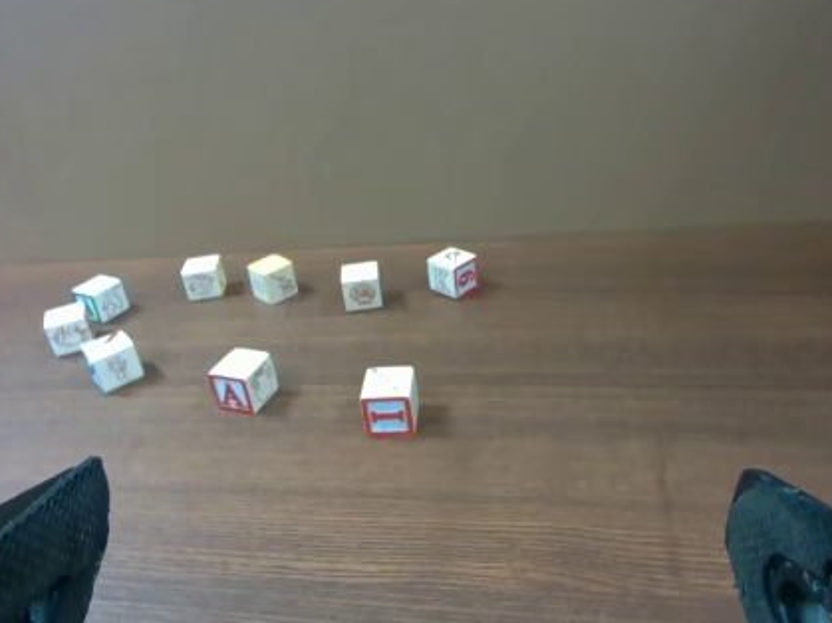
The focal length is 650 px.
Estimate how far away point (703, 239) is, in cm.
57.1
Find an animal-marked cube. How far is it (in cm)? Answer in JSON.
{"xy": [241, 375], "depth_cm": 40.7}
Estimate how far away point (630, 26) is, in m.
0.522
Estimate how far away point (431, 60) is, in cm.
55.4
